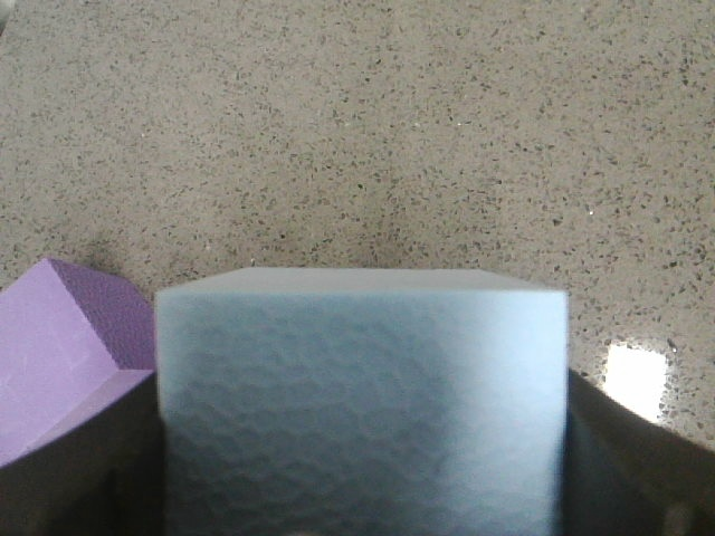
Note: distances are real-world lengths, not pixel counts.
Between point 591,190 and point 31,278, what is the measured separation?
0.798 feet

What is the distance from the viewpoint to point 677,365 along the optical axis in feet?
0.748

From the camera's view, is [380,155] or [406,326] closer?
[406,326]

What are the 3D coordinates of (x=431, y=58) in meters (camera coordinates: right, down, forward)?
(0.038, -0.095, 0.283)

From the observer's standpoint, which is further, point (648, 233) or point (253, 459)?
point (648, 233)

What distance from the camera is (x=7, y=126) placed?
32.0cm

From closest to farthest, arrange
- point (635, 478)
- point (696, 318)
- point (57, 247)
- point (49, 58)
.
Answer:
point (635, 478), point (696, 318), point (57, 247), point (49, 58)

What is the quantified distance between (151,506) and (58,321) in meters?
0.164

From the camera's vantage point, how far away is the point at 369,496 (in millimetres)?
79

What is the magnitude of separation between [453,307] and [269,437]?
33 millimetres

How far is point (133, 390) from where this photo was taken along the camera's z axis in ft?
0.295

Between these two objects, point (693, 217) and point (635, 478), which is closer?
point (635, 478)

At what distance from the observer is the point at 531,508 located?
0.269ft

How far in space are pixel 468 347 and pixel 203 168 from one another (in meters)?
0.239

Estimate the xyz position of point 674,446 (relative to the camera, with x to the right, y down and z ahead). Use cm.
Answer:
(4.3, 2.7, 7.4)

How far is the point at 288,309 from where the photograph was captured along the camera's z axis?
0.079 meters

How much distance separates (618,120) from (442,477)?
22.8cm

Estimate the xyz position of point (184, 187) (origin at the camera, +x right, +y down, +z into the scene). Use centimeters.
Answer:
(-9.2, -3.0, 29.0)

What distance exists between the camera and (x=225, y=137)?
29.3 cm

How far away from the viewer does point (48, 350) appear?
0.701 ft

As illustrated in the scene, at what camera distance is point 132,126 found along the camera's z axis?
0.305 m

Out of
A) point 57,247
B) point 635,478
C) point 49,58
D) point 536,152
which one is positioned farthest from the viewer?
point 49,58

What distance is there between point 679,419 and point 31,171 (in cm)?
34.3
